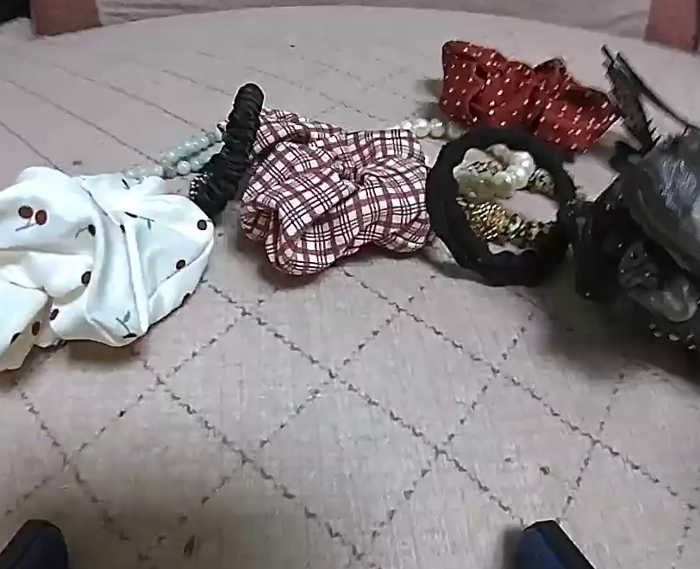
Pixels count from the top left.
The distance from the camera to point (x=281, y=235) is 14.0 cm.
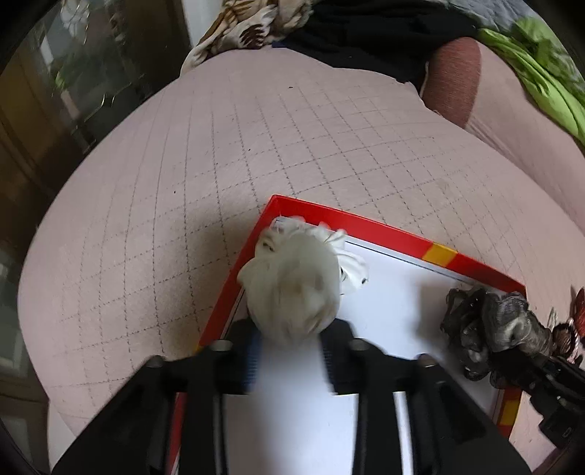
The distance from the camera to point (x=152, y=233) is 18.5 cm.
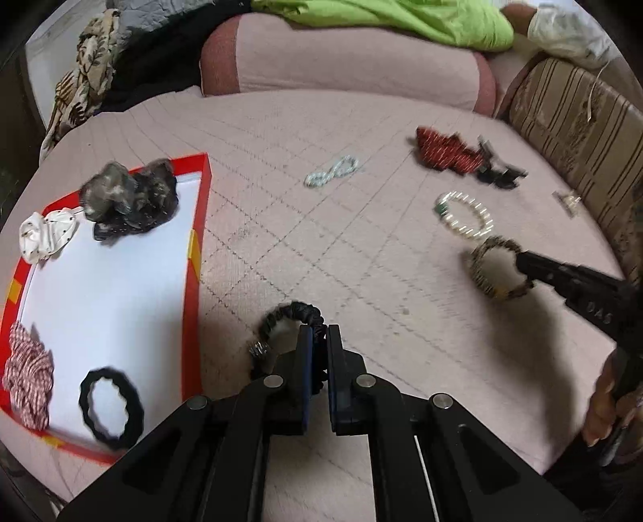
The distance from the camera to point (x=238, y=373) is 13.4 cm.
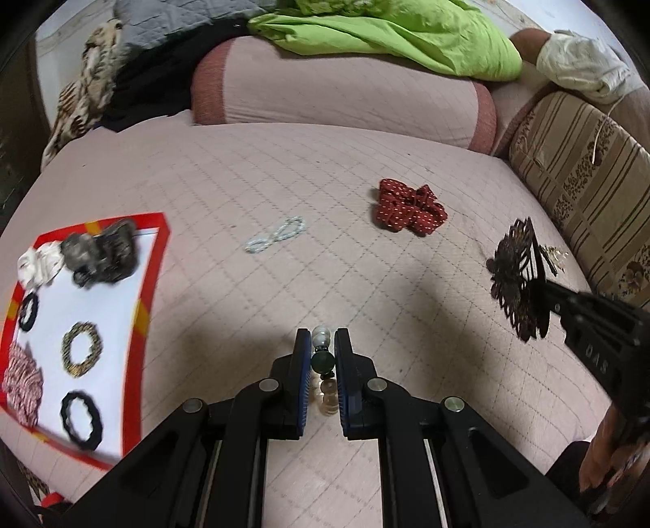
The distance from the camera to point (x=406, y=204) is 30.9 cm.
